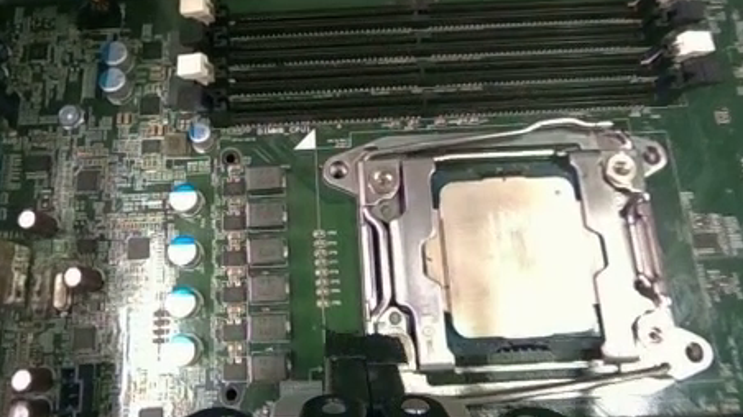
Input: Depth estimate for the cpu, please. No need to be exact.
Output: 18 cm.
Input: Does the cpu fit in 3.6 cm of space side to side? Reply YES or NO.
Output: NO.
